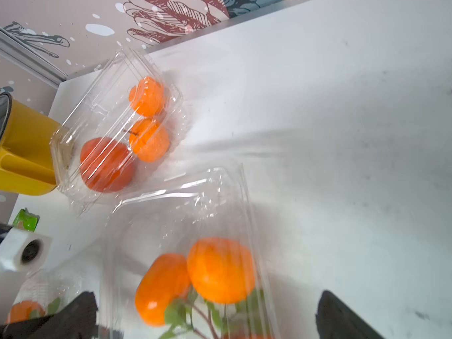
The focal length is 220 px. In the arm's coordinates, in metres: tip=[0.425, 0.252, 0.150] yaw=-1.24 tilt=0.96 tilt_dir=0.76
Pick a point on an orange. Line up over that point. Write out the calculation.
Orange: at (219, 258)
Going straight down, the gripper lands at: (284, 286)
Error right in the image ≈ -0.038 m
Error up in the image ≈ 0.022 m
Image right, in the arm's axes = (cos(yaw), sin(yaw)) = (cos(-1.24), sin(-1.24)) = (0.325, -0.946)
Image up, in the arm's axes = (-sin(yaw), cos(yaw)) = (0.946, 0.325)
Move = error right * image right + error up * image up = -0.038 * (0.325, -0.946) + 0.022 * (0.946, 0.325) = (0.008, 0.043) m
New position = tip + move = (0.425, 0.252) + (0.008, 0.043) = (0.433, 0.295) m
Length of the move = sqrt(0.008^2 + 0.043^2) = 0.044 m
Lined up before moving (within 0.02 m)? 0.044 >= 0.02, so no
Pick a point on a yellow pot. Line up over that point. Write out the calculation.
Yellow pot: at (7, 162)
Going straight down, the gripper lands at: (284, 286)
Error right in the image ≈ -0.381 m
Error up in the image ≈ 0.159 m
Image right, in the arm's axes = (cos(yaw), sin(yaw)) = (cos(-1.24), sin(-1.24)) = (0.325, -0.946)
Image up, in the arm's axes = (-sin(yaw), cos(yaw)) = (0.946, 0.325)
Move = error right * image right + error up * image up = -0.381 * (0.325, -0.946) + 0.159 * (0.946, 0.325) = (0.027, 0.412) m
New position = tip + move = (0.425, 0.252) + (0.027, 0.412) = (0.452, 0.664) m
Length of the move = sqrt(0.027^2 + 0.412^2) = 0.413 m
Lined up before moving (within 0.02 m)? 0.413 >= 0.02, so no
